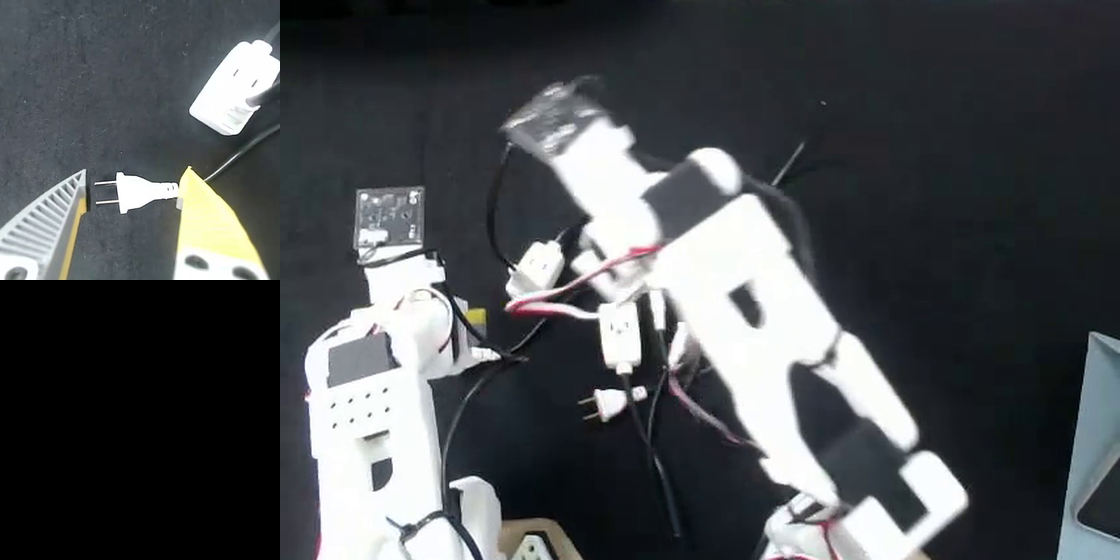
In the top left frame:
[request] Any idea how wide the white outlet socket at (236, 87) is, in centimetres? Return JSON.
[reply] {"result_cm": 2.7}
[request] the depth at the white two-prong plug at (137, 193), in centimetres? Return JSON.
[reply] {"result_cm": 16.2}
